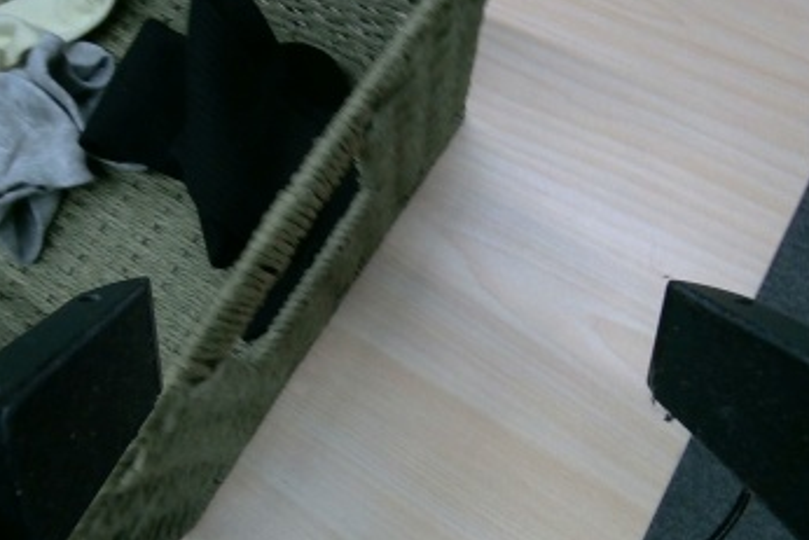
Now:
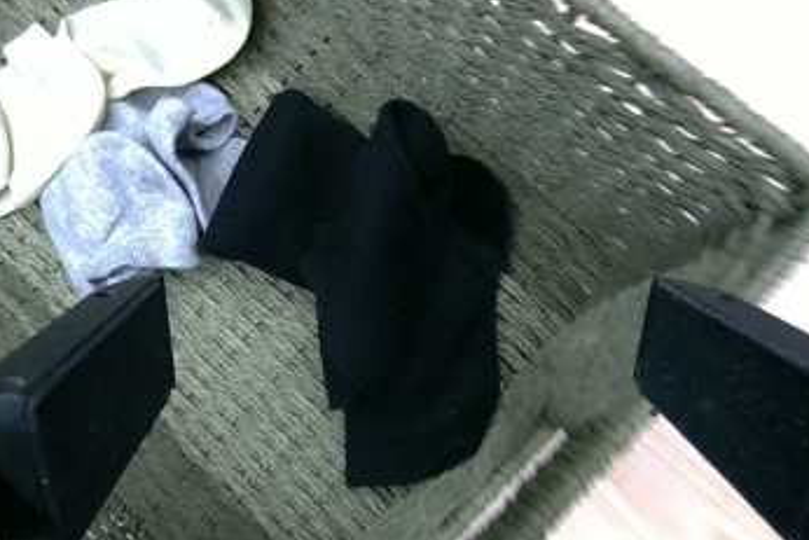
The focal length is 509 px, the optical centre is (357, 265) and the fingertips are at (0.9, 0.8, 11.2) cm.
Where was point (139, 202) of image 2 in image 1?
[32, 136]
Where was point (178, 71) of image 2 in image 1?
[60, 35]
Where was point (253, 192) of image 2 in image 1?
[120, 95]
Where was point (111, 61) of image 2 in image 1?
[2, 40]
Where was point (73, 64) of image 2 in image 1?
out of view
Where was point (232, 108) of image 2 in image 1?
[110, 57]
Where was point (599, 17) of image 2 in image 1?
out of view
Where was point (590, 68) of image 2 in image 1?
out of view
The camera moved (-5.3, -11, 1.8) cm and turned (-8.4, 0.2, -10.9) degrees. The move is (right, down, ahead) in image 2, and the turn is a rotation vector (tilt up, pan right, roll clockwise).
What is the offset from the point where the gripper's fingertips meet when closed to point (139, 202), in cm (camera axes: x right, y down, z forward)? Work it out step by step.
Same point in image 1: (32, 136)
Lens distortion: small
With the camera's turn undone = (32, 136) rotated by (8.4, -0.2, 10.9) degrees = (50, -12)
Parallax in y = -12 - 202 = -214 px
Pixels from centre = -12 - 265 = -277 px
Depth = (focal length · move down - pixels from centre · move ahead) / parallax = (509 · (-11) - (-277) · 1.8) / (-214) = (-5599 - (-498.6)) / (-214) = -5100.4 / (-214) = 23.8 cm
Right of the camera = (x - centre x) · depth / focal length = (139 - 357) · 23.8 / 509 = -10.2 cm
Down from the camera = (y - centre y) · depth / focal length = (202 - 265) · 23.8 / 509 = -2.9 cm
Offset = (right, down, depth) - fingertips = (-10.2, -2.9, 23.8) - (0.9, 0.8, 11.2) = (-11.1, -3.7, 12.6) cm
Between the fingers? no
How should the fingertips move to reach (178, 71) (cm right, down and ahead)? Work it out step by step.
Same point in image 1: (60, 35)
Lens distortion: small
With the camera's turn undone = (60, 35) rotated by (8.4, -0.2, 10.9) degrees = (91, -122)
Parallax in y = -122 - 71 = -193 px
Pixels from centre = -122 - 265 = -387 px
Depth = (focal length · move down - pixels from centre · move ahead) / parallax = (509 · (-11) - (-387) · 1.8) / (-193) = (-5599 - (-696.6)) / (-193) = -4902.4 / (-193) = 25.4 cm
Right of the camera = (x - centre x) · depth / focal length = (178 - 357) · 25.4 / 509 = -8.9 cm
Down from the camera = (y - centre y) · depth / focal length = (71 - 265) · 25.4 / 509 = -9.7 cm
Offset = (right, down, depth) - fingertips = (-8.9, -9.7, 25.4) - (0.9, 0.8, 11.2) = (-9.8, -10.5, 14.2) cm
Between the fingers? no
